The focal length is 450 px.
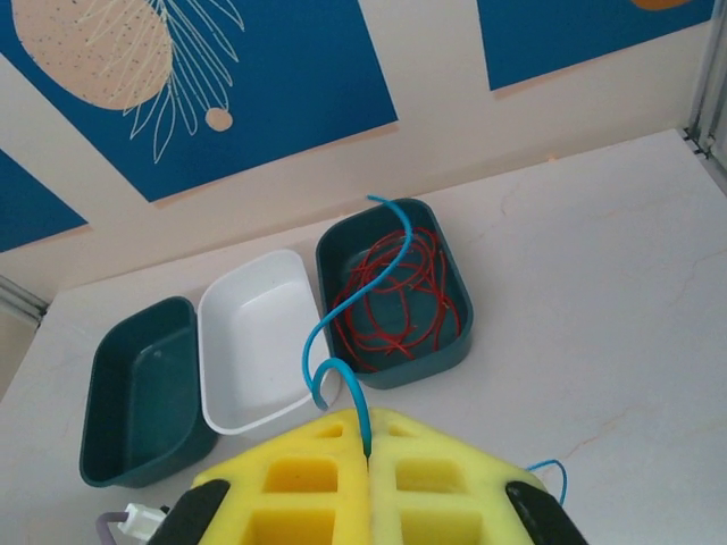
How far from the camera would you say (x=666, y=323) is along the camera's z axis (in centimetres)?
45.5

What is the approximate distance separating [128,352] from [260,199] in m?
0.307

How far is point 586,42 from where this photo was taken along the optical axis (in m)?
0.529

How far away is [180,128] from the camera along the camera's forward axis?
0.610 m

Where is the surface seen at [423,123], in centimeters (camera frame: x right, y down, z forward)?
(8.5, -20.5, 61.2)

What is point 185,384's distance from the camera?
0.623 meters

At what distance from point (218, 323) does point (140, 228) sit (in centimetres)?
25.8

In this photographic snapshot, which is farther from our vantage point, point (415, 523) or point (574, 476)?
point (574, 476)

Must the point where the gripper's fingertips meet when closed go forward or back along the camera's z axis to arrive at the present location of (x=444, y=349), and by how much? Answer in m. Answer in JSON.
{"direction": "forward", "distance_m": 0.359}

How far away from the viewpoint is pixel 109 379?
62.8cm

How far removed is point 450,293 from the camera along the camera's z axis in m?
0.557

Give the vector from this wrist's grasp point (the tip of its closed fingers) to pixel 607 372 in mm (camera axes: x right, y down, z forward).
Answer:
(246, 68, 352)

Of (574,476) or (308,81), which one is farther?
(308,81)

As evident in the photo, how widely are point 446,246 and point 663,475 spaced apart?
29.9cm

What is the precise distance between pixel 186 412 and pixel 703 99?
2.605 ft

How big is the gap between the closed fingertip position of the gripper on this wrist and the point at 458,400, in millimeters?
415

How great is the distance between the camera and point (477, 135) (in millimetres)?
628

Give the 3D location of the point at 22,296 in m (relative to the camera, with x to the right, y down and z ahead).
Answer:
(-0.670, 0.048, 0.873)

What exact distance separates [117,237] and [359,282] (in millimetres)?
454

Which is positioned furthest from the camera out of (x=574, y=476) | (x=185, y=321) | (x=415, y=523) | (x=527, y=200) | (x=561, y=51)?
(x=185, y=321)

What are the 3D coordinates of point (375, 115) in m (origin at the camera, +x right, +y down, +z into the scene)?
(0.019, -0.212, 0.601)

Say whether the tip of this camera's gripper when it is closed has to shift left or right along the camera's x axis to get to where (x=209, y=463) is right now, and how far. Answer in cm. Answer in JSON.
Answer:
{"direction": "left", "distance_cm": 18.6}

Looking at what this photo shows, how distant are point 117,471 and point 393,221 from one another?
1.585 feet

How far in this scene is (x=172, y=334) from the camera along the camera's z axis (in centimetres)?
68.3

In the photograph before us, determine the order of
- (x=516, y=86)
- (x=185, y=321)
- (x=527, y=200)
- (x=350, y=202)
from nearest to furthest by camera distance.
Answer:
1. (x=516, y=86)
2. (x=527, y=200)
3. (x=185, y=321)
4. (x=350, y=202)

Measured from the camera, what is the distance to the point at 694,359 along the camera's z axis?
426 millimetres
